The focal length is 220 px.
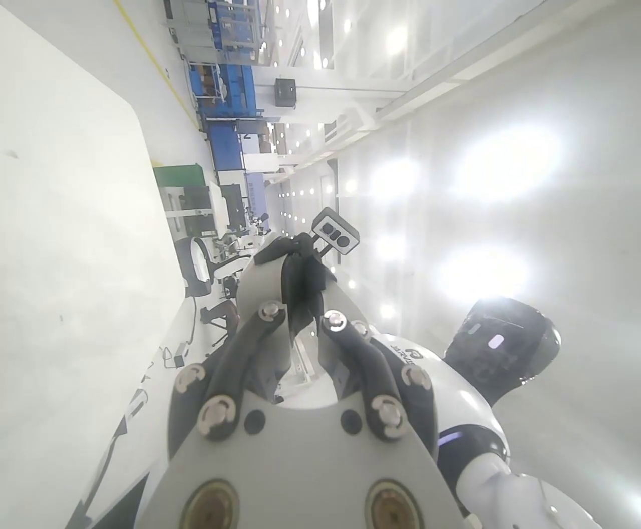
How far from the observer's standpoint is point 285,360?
94 mm

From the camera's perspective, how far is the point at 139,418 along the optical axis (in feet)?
5.182

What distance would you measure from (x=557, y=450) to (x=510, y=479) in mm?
5714

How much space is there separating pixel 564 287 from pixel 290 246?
4.903 meters

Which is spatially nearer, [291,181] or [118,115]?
[118,115]

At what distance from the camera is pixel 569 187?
3.106 m

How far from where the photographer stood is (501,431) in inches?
15.86

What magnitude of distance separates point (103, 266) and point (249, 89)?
18.853ft

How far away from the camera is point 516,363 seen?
0.483m

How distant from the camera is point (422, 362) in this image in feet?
1.458

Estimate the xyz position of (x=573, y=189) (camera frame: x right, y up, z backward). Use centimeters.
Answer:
(365.3, 100.3, -307.8)

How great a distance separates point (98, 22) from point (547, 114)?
17.297 feet

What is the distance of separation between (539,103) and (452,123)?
1.273 meters

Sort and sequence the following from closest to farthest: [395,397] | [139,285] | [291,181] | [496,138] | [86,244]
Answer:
[395,397] → [86,244] → [139,285] → [496,138] → [291,181]

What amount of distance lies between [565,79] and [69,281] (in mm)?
5337

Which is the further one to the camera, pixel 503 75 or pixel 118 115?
pixel 503 75

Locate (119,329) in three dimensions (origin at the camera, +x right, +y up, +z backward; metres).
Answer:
(-0.355, -0.125, -0.420)

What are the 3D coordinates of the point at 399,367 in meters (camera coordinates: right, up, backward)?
(0.032, -0.036, -0.078)

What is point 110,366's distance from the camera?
0.382m

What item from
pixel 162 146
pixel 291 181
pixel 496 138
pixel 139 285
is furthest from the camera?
pixel 291 181

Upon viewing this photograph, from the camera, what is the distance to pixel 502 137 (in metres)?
3.696

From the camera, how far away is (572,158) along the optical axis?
3.062 m
